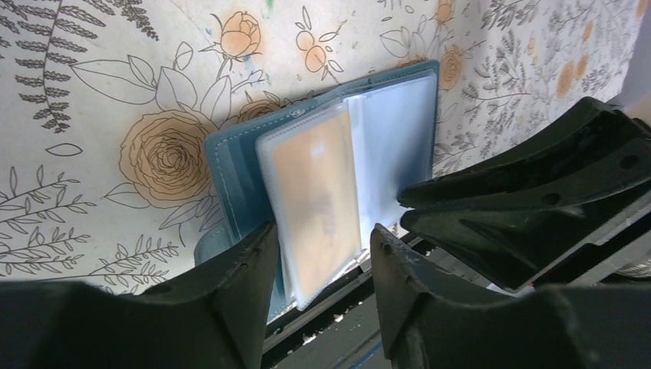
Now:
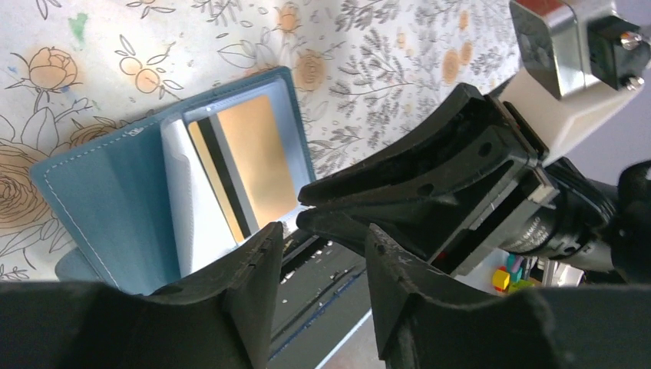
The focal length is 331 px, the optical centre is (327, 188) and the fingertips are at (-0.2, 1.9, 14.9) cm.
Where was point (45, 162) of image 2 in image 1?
[217, 135]
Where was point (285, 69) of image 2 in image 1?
[435, 63]
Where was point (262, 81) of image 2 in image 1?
[415, 74]
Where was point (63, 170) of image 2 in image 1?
[230, 145]
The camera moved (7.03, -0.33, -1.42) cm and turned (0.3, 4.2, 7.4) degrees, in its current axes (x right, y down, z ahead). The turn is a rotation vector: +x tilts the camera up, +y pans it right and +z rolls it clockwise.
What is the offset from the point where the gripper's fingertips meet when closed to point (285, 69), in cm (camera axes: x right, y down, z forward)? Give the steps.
In image 1: (435, 63)
Lens distortion: small
Without the rotation = (435, 63) rotated by (-0.3, -4.2, -7.4) degrees = (392, 56)
Parallax in x = 392 − 285 = 107 px
Pixels from centre = 392 − 327 = 65 px
Depth = (focal length × move right − pixels from centre × move ahead) ÷ parallax = (331 × 7.03 − 65 × (-1.42)) ÷ 107 = (2326.93 − (-92.3)) ÷ 107 = 2419.23 ÷ 107 = 22.6 cm
Right of the camera = (x − centre x) × depth ÷ focal length = (285 − 327) × 22.6 ÷ 331 = -2.9 cm
Down from the camera = (y − centre y) × depth ÷ focal length = (69 − 188) × 22.6 ÷ 331 = -8.1 cm
From the fingertips = (right, down, depth) − fingertips = (-2.9, -8.1, 22.6) − (-0.2, 1.9, 14.9) = (-2.7, -10.0, 7.7) cm
Between the fingers? no
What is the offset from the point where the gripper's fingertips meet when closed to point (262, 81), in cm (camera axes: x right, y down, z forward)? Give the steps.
In image 1: (415, 74)
Lens distortion: small
Without the rotation = (415, 74) rotated by (-0.3, -4.2, -7.4) degrees = (374, 69)
Parallax in x = 374 − 262 = 112 px
Pixels from centre = 374 − 327 = 47 px
Depth = (focal length × move right − pixels from centre × move ahead) ÷ parallax = (331 × 7.03 − 47 × (-1.42)) ÷ 112 = (2326.93 − (-66.74)) ÷ 112 = 2393.67 ÷ 112 = 21.4 cm
Right of the camera = (x − centre x) × depth ÷ focal length = (262 − 327) × 21.4 ÷ 331 = -4.2 cm
Down from the camera = (y − centre y) × depth ÷ focal length = (81 − 188) × 21.4 ÷ 331 = -6.9 cm
From the fingertips = (right, down, depth) − fingertips = (-4.2, -6.9, 21.4) − (-0.2, 1.9, 14.9) = (-4.0, -8.8, 6.5) cm
Between the fingers? no
